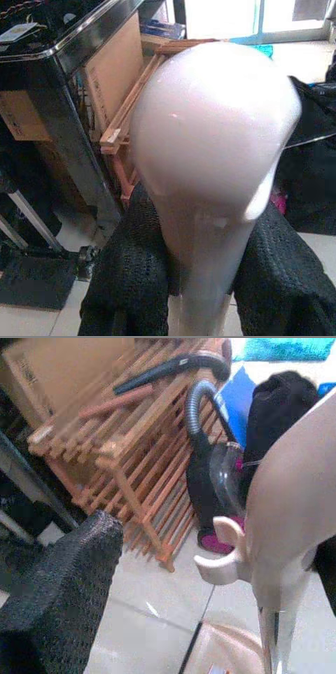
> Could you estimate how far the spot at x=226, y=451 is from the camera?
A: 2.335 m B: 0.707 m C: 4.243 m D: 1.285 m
B
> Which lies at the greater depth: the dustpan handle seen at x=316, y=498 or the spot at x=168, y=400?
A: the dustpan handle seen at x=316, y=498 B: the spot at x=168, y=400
B
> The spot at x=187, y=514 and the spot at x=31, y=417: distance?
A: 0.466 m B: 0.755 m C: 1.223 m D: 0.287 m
A
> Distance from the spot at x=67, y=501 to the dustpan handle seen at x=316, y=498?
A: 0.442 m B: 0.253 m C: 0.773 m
C
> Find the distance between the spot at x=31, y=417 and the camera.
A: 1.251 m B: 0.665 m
B
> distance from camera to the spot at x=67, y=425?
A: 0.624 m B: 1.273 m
A
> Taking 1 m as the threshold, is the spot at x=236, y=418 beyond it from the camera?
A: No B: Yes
A
